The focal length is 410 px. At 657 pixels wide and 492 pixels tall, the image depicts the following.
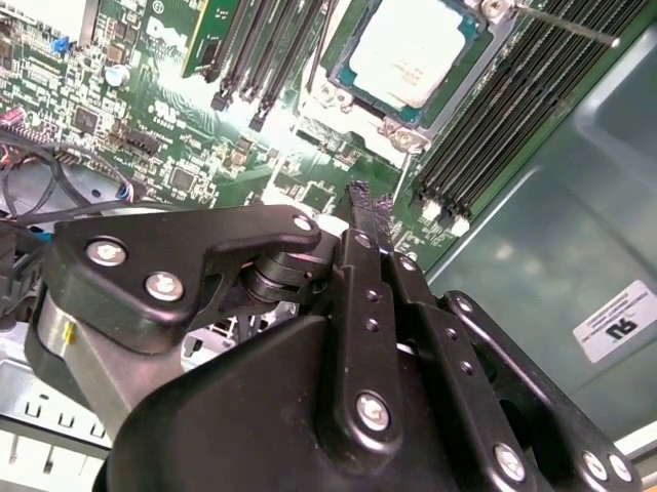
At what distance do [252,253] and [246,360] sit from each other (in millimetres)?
35

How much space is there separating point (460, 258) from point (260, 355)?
197 mm

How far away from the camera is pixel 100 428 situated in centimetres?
24.3

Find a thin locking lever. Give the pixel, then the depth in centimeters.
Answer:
[579,29], 13.9 centimeters

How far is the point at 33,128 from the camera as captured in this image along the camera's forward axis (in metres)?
0.224

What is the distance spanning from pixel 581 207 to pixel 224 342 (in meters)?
0.180

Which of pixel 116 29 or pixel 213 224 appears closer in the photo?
pixel 213 224

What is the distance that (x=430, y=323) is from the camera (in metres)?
0.095

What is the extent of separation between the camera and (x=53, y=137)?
227mm

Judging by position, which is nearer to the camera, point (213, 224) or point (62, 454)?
point (213, 224)

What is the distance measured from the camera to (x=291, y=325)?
0.084 metres

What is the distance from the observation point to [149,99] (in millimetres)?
213

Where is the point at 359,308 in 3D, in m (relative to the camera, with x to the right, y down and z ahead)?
(0.007, 0.014, 0.087)

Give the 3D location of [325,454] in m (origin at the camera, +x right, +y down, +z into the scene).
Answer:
(0.000, 0.031, 0.060)

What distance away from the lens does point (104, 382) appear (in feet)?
0.212

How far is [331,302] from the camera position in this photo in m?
0.099

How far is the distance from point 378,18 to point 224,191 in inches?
4.92

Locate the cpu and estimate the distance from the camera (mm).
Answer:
[410, 52], 188 mm

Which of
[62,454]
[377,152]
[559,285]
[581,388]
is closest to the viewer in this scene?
[581,388]
